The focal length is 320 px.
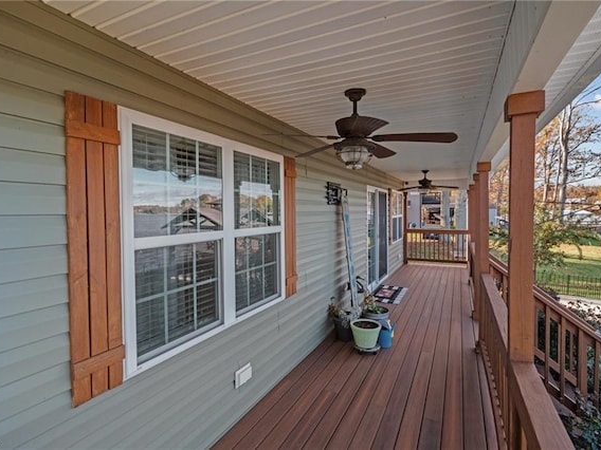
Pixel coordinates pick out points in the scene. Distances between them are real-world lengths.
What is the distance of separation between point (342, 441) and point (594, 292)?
10248 millimetres

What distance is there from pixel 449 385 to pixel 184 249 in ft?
9.27

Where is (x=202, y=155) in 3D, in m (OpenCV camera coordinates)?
(-0.70, -0.49, 2.27)

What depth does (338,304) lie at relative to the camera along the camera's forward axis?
4750mm

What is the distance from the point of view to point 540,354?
3772 millimetres

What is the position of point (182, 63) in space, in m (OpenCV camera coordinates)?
(-0.72, -0.99, 1.95)

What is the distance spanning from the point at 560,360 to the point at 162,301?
3604mm

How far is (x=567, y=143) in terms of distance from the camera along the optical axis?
27.5ft

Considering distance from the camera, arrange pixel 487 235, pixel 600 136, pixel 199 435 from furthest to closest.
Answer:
1. pixel 600 136
2. pixel 487 235
3. pixel 199 435

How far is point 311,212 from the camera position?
3.99 m

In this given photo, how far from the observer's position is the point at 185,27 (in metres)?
1.55

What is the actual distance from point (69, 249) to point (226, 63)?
4.47 feet

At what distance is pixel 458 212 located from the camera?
14068 millimetres

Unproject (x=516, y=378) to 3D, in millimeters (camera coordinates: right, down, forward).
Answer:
(1075, 767, 1644)

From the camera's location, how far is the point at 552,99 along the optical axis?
262 cm

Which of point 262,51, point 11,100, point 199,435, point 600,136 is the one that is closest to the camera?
point 11,100

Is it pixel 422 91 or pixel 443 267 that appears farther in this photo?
pixel 443 267

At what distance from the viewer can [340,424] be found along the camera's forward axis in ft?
8.51

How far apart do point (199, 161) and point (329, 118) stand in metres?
1.49

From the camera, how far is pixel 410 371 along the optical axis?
3458 millimetres

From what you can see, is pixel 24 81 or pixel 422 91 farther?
pixel 422 91

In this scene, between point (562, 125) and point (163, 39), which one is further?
point (562, 125)

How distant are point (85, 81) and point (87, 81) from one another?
11mm
